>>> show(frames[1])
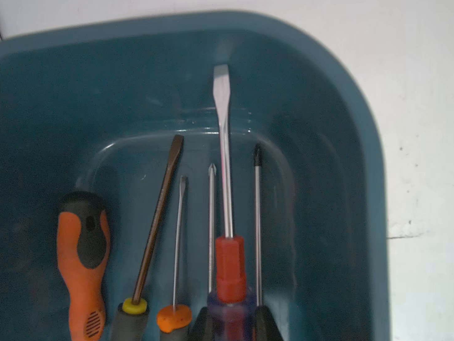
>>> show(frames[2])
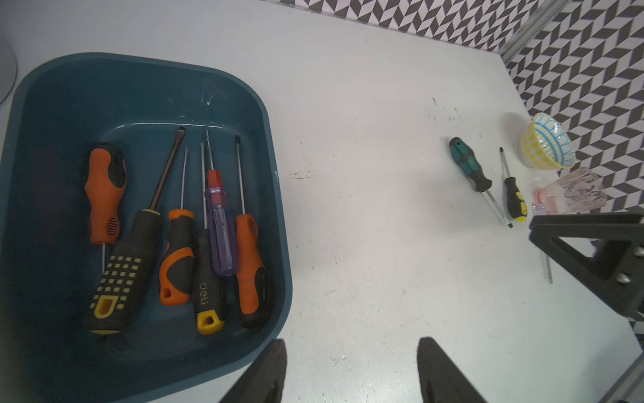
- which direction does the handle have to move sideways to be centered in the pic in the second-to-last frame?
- right
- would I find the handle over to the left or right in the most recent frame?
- right
